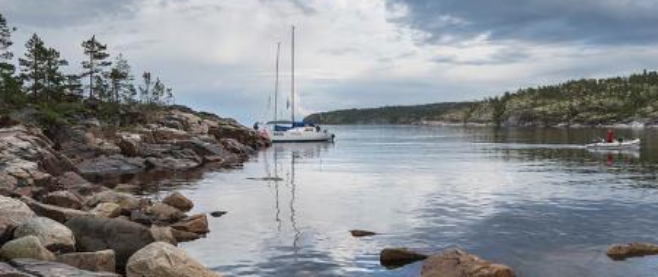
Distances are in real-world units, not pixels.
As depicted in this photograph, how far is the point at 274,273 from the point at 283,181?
3168 cm

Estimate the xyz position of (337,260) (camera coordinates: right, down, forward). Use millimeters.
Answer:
(270, 4659, 24393)

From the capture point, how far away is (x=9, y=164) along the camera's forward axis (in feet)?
129

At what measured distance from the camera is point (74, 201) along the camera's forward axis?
31.3 meters

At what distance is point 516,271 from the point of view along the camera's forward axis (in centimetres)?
2313

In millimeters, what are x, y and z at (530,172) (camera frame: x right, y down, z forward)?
(18681, 3171, 61103)

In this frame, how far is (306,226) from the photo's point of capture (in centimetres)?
3166

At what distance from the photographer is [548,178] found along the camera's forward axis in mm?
55420

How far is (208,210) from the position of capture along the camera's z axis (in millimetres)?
36571

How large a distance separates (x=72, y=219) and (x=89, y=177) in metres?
32.2

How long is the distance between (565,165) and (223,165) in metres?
36.9

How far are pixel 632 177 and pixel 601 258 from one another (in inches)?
1363

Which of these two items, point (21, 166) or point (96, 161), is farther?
point (96, 161)

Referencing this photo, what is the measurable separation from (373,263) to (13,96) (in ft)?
219

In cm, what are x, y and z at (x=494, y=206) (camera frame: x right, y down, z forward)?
(983, 405, 3909)

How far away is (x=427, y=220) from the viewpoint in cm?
3387

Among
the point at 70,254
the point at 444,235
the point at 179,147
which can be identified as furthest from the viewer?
the point at 179,147

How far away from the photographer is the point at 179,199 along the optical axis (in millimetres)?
36600

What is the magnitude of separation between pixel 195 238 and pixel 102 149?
41083 mm

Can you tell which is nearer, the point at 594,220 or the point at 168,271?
the point at 168,271

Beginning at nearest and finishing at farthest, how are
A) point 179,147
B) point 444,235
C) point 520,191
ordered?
point 444,235
point 520,191
point 179,147

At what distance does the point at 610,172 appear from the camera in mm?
60507

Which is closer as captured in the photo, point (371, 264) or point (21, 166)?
point (371, 264)
